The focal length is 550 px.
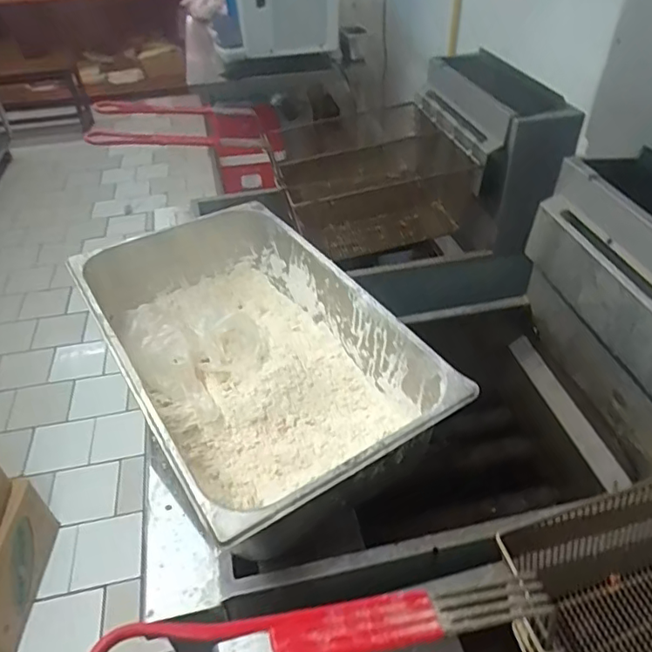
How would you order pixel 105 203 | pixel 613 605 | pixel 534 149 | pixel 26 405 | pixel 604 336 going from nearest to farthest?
pixel 613 605, pixel 604 336, pixel 534 149, pixel 26 405, pixel 105 203

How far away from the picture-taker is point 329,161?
1.093 meters

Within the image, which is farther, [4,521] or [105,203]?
[105,203]

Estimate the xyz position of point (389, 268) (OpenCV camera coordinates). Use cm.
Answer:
(11.4, -10.3, 99.3)

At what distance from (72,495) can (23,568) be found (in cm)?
26.1

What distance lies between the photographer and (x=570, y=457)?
0.938 meters

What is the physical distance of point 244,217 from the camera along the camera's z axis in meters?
0.869

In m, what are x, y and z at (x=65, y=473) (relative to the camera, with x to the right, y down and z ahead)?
(-0.776, 0.441, 1.641)

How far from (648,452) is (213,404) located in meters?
0.551

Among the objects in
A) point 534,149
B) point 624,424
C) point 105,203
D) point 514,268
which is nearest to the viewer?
point 624,424

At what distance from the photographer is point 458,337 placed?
0.931 metres

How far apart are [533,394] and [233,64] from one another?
1314 mm

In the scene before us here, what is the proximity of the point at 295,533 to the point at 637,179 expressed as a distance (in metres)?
0.640

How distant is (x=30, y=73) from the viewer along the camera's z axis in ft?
7.302

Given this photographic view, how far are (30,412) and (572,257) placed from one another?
5.668 ft

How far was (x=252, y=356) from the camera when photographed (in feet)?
2.555

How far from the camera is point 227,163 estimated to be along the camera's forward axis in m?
1.986

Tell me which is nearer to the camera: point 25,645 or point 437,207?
point 437,207

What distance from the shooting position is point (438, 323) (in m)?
0.906

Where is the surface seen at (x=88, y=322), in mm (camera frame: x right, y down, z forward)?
(-876, -11, 2028)

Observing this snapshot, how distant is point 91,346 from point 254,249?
4.386ft

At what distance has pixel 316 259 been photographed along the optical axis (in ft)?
2.591

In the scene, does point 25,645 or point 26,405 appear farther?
point 26,405
